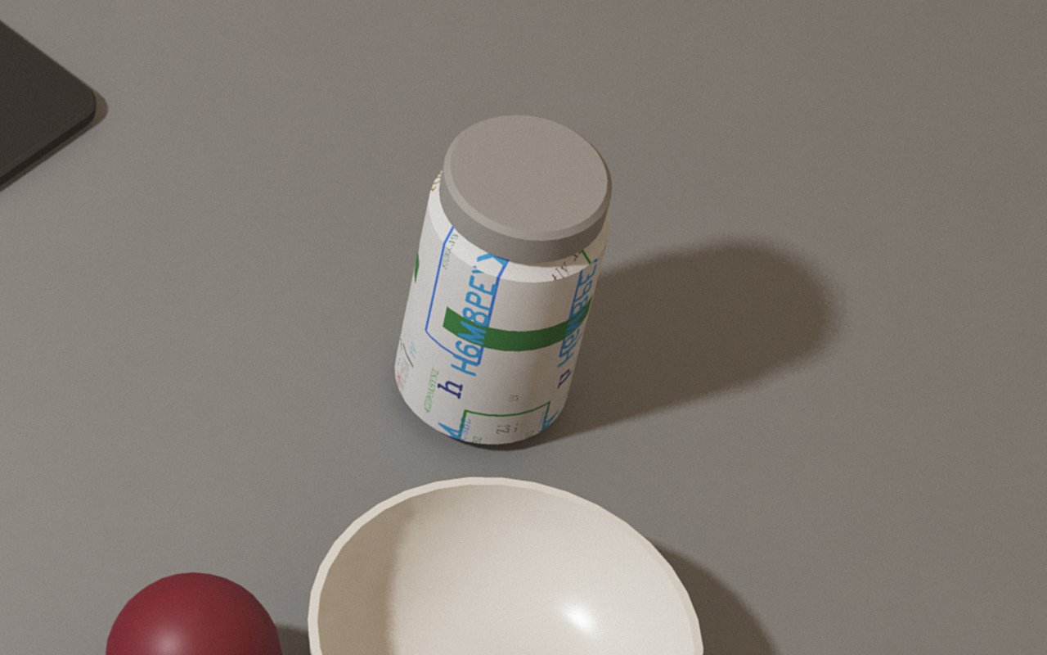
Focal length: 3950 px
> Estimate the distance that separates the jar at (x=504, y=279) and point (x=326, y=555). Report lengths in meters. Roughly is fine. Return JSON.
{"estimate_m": 0.1}
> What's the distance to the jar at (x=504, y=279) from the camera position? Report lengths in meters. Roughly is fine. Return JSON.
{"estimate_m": 1.3}
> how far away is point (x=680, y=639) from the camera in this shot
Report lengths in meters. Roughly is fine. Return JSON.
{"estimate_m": 1.3}
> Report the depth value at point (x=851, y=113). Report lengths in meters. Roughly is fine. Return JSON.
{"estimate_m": 1.5}
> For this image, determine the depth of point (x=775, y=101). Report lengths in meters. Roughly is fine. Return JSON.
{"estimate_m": 1.5}
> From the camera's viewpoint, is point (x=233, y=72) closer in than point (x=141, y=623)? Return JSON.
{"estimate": false}
